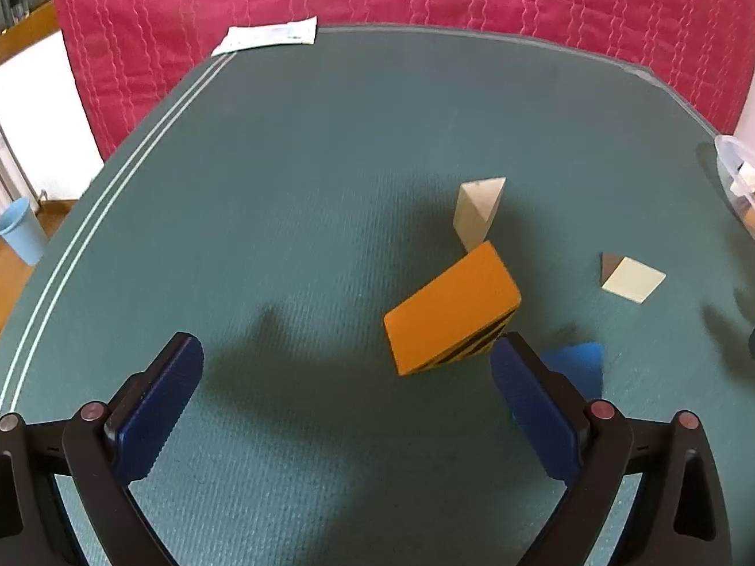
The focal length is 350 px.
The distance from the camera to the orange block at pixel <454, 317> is 0.126 meters.
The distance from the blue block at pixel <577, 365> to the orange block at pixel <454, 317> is 0.056 meters.
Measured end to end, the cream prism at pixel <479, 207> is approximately 0.037 meters.
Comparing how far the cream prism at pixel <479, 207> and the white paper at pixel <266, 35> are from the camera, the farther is the white paper.
